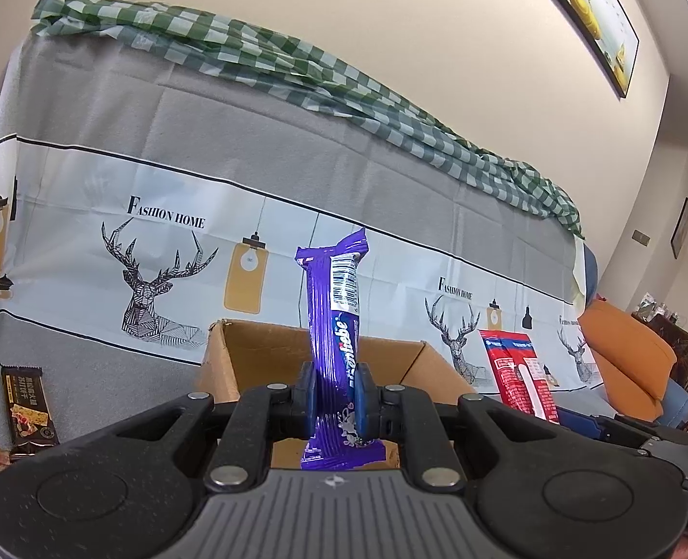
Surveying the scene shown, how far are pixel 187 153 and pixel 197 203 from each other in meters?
0.082

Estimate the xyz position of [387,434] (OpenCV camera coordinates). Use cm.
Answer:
(1.3, 4.6, 10.0)

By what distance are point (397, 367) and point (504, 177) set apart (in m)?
0.670

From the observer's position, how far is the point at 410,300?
722mm

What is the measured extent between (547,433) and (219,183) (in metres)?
0.557

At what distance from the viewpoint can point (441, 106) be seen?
0.834 metres

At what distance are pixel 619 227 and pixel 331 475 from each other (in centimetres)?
219.7

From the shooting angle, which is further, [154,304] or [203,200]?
[203,200]

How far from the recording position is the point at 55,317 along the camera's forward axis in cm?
35.2

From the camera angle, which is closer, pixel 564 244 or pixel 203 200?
pixel 203 200

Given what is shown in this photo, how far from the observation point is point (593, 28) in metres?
0.878

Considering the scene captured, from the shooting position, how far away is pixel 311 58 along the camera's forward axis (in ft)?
2.174

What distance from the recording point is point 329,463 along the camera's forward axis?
13.1 centimetres

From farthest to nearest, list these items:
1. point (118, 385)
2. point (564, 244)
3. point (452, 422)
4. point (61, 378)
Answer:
1. point (564, 244)
2. point (118, 385)
3. point (61, 378)
4. point (452, 422)

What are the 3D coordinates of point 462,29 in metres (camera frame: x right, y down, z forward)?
(0.321, -0.670, 0.758)

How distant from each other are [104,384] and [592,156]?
1705 millimetres

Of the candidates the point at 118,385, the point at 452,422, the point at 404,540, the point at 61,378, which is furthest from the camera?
the point at 118,385

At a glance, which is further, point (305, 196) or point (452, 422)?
point (305, 196)

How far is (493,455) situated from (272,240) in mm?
557

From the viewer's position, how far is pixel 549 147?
41.45 inches

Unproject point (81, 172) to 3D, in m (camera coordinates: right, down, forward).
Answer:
(-0.389, -0.161, 0.415)

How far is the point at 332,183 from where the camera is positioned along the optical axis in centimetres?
62.5

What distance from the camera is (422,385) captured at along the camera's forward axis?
0.454m
